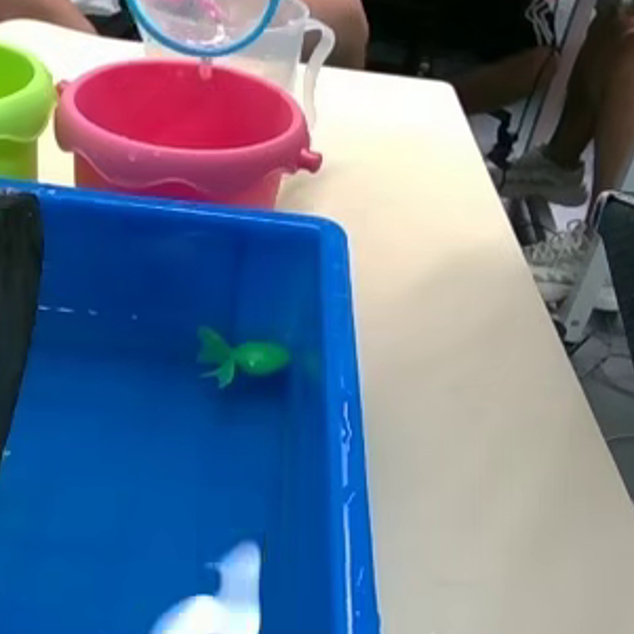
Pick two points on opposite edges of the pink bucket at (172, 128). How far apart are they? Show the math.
True size ≈ 11.4 cm
Edge pixels: (55, 114), (308, 145)
Size in pixels = √((308 - 55)² + (145 - 114)²) = 255 px
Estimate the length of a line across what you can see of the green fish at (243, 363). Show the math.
True size ≈ 3.3 cm
Edge pixels: (201, 354), (279, 372)
Size in pixels = √((279 - 201)² + (372 - 354)²) = 80 px
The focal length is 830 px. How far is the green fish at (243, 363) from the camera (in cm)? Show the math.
Depth = focal length × true size / size in pixels = 830 × 3.3 / 80 = 34.2 cm
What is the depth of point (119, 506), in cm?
27.6
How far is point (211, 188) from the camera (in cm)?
34.3
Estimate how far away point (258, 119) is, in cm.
41.8
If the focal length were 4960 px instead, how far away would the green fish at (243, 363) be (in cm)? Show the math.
Depth = focal length × true size / size in pixels = 4960 × 3.3 / 80 = 204.6 cm
